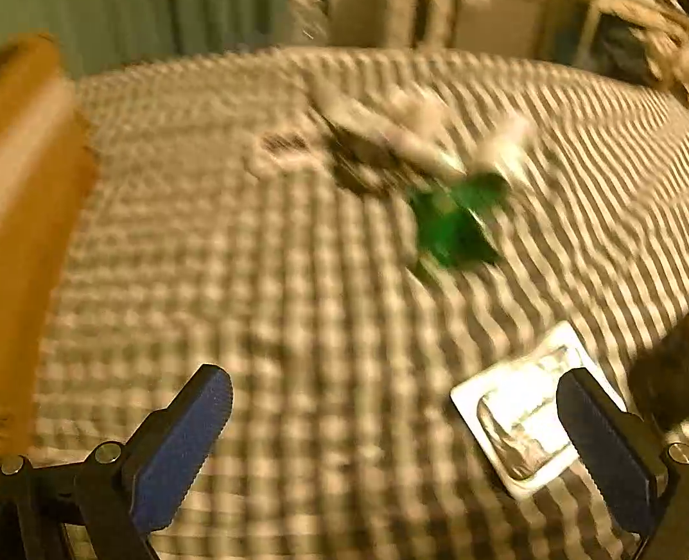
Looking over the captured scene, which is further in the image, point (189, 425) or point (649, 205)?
point (649, 205)

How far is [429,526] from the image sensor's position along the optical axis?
0.147 m

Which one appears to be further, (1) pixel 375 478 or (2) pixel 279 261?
(2) pixel 279 261

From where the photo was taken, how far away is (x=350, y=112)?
0.900 ft

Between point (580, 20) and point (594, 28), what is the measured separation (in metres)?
0.105

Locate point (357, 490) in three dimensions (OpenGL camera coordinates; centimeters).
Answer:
(0.3, -9.3, -15.8)

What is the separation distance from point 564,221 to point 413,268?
0.412 feet

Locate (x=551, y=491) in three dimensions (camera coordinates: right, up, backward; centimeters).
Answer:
(9.5, -10.4, -15.1)

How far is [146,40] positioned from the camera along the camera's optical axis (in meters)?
1.432

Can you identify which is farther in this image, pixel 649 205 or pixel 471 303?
pixel 649 205

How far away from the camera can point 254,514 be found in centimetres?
15.1

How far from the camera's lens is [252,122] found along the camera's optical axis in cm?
30.9

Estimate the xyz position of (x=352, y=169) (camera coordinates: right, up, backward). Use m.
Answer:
(0.005, 0.079, -0.278)

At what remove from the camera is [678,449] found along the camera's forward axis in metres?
0.057

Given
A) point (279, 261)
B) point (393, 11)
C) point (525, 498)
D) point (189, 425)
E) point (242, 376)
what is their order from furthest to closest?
1. point (393, 11)
2. point (279, 261)
3. point (242, 376)
4. point (525, 498)
5. point (189, 425)

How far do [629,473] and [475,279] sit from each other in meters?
0.173

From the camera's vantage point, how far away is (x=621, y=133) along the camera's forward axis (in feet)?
1.062

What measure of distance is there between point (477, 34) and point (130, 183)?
1502 millimetres

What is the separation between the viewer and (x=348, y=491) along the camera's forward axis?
158 mm

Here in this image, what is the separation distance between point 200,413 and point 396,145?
232mm

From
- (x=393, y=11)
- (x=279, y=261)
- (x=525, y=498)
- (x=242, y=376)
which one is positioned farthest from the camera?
(x=393, y=11)

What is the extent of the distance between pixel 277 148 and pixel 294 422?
0.664ft

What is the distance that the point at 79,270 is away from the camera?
0.752 feet
